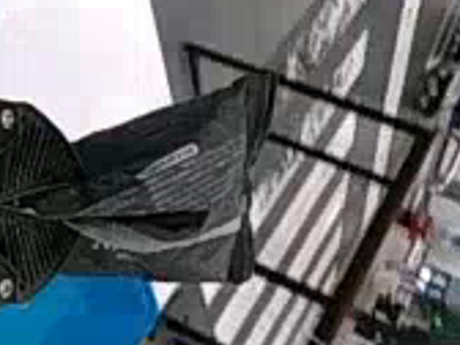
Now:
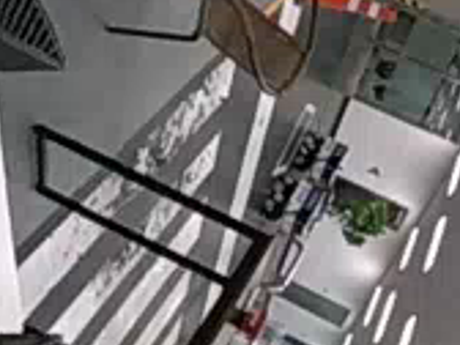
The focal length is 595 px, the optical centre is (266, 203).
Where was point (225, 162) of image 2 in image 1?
[375, 61]
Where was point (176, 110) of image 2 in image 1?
[321, 11]
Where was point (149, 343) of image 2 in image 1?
[314, 248]
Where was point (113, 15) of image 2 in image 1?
out of view
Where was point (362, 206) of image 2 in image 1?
out of view
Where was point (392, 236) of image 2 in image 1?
out of view
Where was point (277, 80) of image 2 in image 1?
out of view
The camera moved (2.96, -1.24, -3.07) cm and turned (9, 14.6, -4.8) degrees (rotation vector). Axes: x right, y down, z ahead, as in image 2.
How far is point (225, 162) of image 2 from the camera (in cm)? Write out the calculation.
Same point in image 1: (375, 61)
Lens distortion: small
Corrected for the turn = (375, 61) rotated by (-9, -14.6, 4.8) degrees = (228, 162)
Shift in x = 228 - 225 = 3 px, too small to triangulate
Depth ~ 517.9 cm
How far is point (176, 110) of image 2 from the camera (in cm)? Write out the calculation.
Same point in image 1: (321, 11)
Lens distortion: small
Corrected for the turn = (321, 11) rotated by (-9, -14.6, 4.8) degrees = (181, 108)
Shift in x = 181 - 176 = 5 px, too small to triangulate
Depth ~ 346.4 cm
